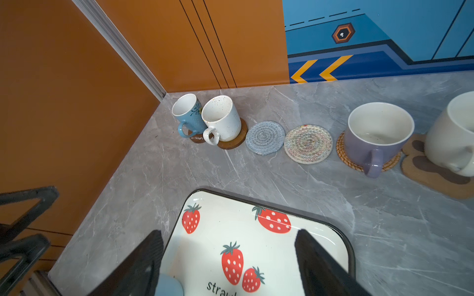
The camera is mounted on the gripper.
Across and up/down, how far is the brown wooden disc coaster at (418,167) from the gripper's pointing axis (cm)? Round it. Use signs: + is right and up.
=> [34, -8]
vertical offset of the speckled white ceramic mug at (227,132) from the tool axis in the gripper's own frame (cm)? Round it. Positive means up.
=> -9
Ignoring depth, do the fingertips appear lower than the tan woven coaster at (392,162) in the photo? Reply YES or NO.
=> YES
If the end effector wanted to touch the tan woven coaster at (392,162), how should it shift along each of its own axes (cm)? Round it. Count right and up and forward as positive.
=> [31, -9, 20]
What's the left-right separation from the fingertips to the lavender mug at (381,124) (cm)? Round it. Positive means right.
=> 29
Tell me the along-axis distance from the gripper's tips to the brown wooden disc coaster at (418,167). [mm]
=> 184
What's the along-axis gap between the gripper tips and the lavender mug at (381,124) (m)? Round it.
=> 0.23
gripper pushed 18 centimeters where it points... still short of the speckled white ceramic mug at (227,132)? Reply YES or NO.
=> YES
